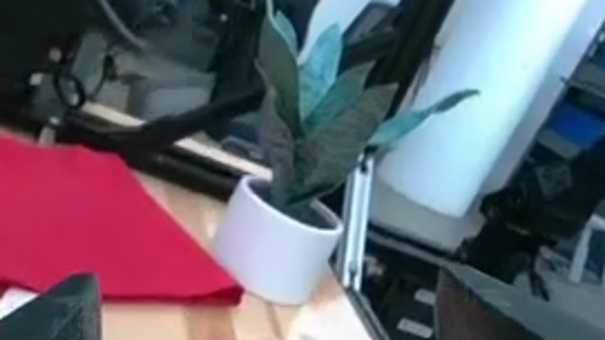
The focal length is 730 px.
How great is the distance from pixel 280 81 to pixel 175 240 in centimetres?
15.7

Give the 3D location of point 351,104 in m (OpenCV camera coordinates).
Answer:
(0.034, -0.049, 0.555)

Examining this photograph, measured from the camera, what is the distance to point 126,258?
0.530 meters

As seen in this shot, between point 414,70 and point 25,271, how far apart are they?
463mm

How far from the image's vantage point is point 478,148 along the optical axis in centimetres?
509.2

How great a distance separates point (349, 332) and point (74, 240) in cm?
24.9

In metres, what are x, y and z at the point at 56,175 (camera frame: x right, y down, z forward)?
(-0.211, 0.005, 0.599)

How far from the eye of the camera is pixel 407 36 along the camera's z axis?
75.6 centimetres

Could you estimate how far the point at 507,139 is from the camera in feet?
17.448

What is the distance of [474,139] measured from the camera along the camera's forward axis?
5.077m

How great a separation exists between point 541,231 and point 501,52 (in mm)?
4247

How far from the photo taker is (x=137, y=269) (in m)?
0.522

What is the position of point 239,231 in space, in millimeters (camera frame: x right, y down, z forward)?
(-54, 51, 599)

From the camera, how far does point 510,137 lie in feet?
17.445

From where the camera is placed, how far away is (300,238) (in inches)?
23.19

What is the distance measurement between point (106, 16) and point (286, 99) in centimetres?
28.5

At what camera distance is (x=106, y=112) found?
0.816 metres
